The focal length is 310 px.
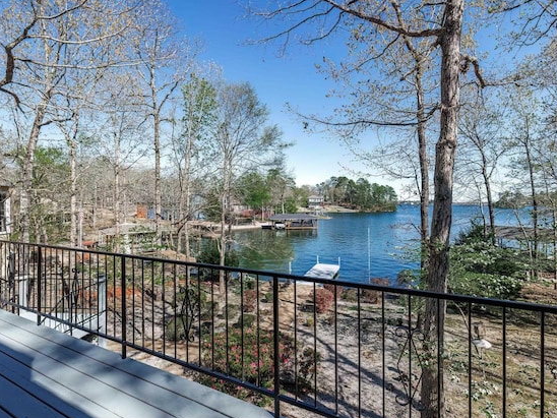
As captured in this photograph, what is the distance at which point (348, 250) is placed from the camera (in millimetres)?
27287

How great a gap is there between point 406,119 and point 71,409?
5038 mm

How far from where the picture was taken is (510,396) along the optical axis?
4.85 m

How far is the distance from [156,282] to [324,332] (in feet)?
14.8

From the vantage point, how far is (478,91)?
5143 mm

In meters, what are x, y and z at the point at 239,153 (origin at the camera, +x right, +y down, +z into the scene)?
(-1.59, -2.30, 12.99)

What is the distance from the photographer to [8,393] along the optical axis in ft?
6.32

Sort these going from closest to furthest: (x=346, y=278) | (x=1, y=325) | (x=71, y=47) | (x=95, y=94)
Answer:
(x=1, y=325), (x=95, y=94), (x=71, y=47), (x=346, y=278)

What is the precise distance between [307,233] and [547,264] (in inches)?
1344

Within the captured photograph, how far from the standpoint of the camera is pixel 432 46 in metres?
4.32

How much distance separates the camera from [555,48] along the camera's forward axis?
19.0 ft

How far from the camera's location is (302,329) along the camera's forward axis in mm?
8468

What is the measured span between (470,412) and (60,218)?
12.4m

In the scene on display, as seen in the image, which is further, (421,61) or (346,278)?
(346,278)

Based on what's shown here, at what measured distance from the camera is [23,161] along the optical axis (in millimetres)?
7989

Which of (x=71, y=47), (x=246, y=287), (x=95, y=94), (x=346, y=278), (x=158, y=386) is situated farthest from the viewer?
(x=346, y=278)

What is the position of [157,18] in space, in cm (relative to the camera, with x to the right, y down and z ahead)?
(-355, -558, 934)

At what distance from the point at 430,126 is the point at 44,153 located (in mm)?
14498

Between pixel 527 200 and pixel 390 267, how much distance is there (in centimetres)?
1169

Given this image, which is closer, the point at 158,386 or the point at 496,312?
the point at 158,386

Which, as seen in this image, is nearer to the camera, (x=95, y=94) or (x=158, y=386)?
(x=158, y=386)

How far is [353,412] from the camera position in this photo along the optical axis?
4.73 metres

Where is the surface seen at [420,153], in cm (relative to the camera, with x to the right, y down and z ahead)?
(315, -124, 684)
